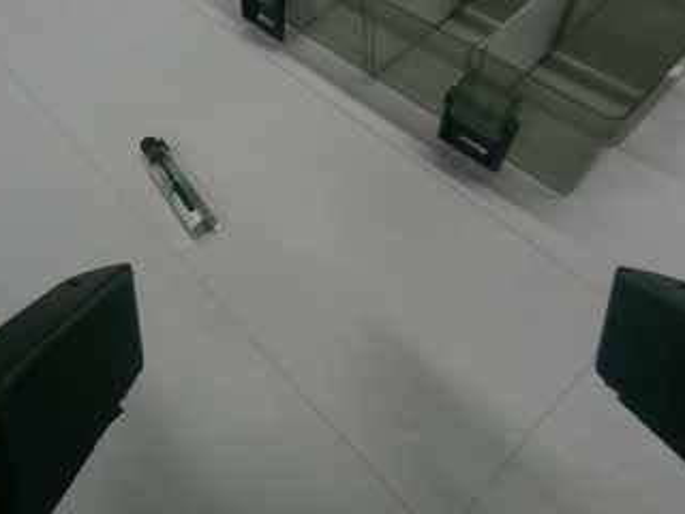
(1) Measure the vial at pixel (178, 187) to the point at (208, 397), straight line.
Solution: 8 cm.
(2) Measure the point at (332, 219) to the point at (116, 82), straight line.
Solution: 13 cm.
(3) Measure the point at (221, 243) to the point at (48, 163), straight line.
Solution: 9 cm.
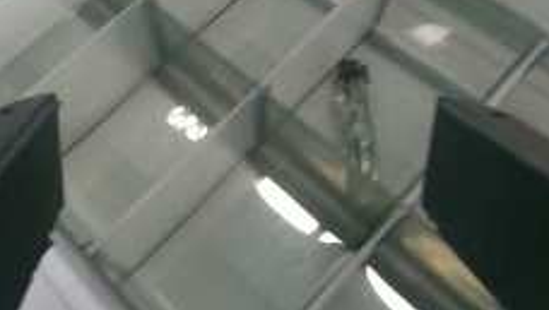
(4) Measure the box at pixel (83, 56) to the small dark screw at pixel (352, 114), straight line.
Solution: 9 cm.
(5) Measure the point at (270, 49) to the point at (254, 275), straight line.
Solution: 8 cm.
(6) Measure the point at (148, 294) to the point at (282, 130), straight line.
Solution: 7 cm.
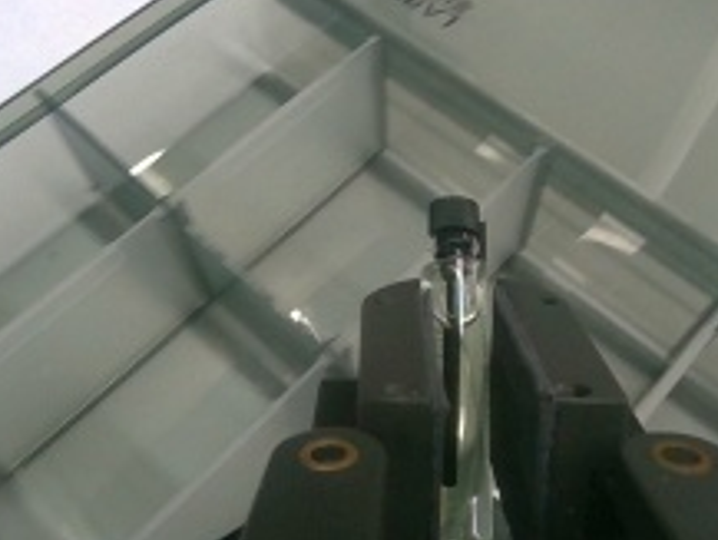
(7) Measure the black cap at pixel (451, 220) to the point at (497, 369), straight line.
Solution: 2 cm.
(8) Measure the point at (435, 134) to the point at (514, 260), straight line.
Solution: 5 cm.
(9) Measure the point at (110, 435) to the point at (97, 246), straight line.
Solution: 5 cm.
